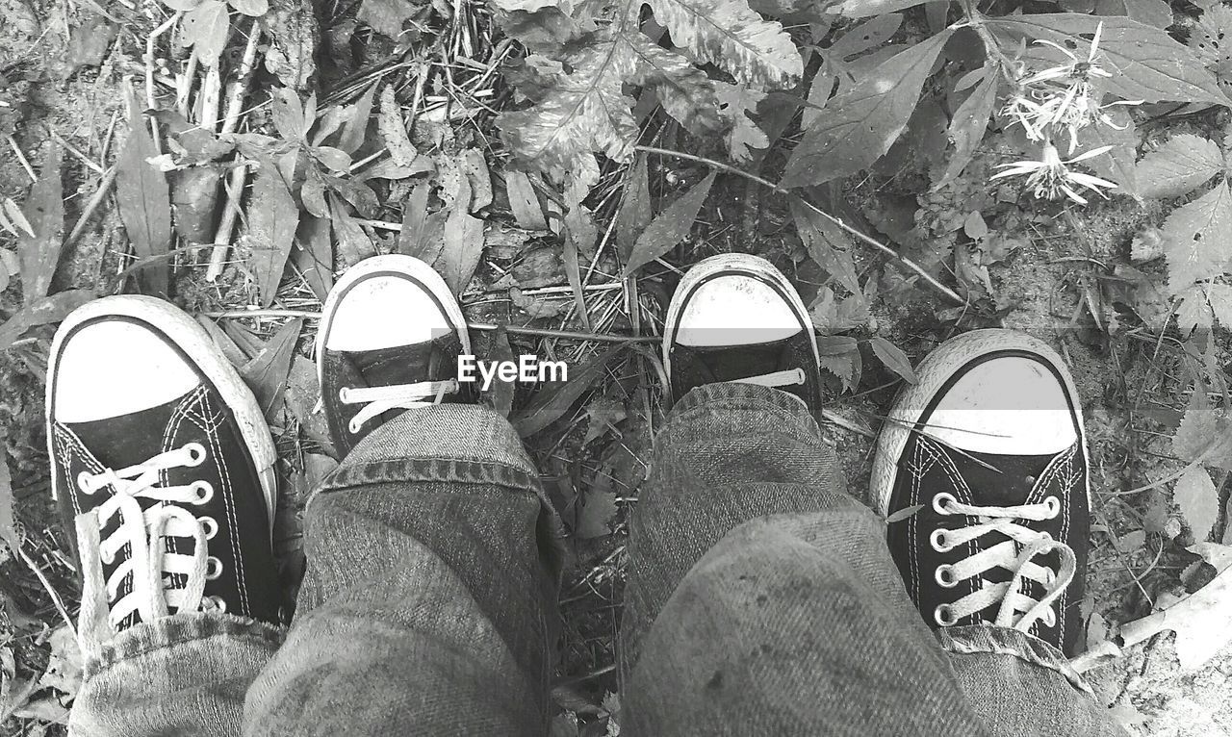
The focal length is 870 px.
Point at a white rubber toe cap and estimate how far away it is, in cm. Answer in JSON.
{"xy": [1006, 411], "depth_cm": 45.5}
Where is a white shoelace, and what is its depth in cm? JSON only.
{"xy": [143, 546], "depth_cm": 42.0}
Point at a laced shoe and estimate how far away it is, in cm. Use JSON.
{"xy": [158, 469], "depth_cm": 44.0}
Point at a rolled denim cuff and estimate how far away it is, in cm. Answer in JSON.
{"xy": [184, 634], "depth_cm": 38.7}
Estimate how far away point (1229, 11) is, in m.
0.387
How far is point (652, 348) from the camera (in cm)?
44.4
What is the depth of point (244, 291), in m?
0.437
